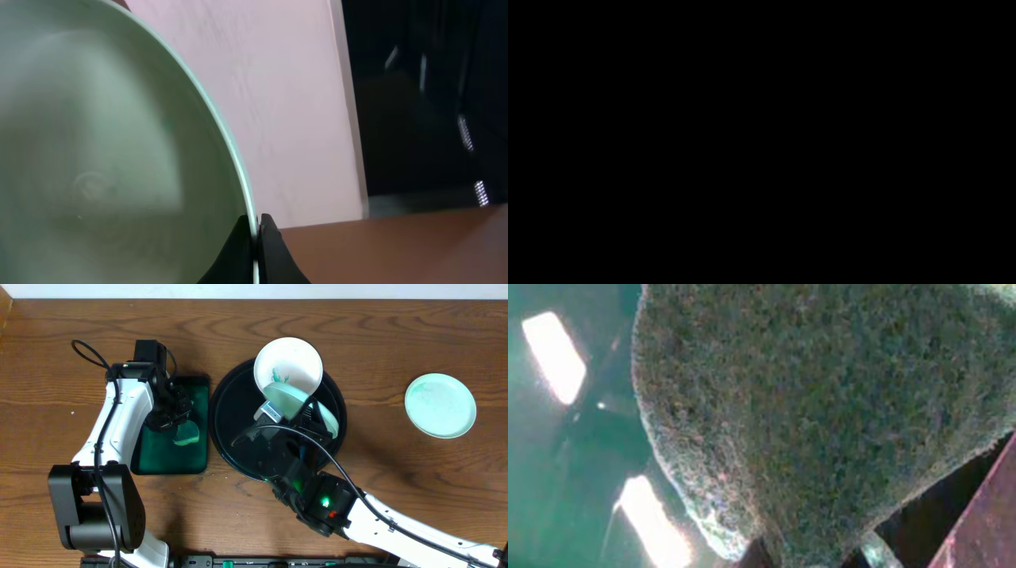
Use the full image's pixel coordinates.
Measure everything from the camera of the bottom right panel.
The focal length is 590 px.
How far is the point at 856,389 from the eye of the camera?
85 millimetres

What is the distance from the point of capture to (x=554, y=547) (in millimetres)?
196

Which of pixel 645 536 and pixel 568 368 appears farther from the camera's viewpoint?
pixel 645 536

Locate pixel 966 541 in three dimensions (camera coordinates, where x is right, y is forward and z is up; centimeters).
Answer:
(7.4, 21.2, -4.1)

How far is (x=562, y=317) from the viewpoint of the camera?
0.521 ft

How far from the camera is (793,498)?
88 millimetres

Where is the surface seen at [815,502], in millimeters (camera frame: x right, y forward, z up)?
(8, 87, -11)

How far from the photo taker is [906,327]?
0.268 ft

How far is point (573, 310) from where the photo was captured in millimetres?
158

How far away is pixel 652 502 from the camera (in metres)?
0.192

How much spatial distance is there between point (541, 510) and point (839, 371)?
0.441 feet

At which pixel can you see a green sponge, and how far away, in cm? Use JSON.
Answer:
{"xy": [817, 346], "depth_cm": 8.6}

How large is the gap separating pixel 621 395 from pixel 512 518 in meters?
0.054

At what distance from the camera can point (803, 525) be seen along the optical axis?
87 millimetres

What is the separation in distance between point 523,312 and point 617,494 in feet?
0.206

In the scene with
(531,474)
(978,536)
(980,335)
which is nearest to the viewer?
(980,335)

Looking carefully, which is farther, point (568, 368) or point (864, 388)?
point (568, 368)
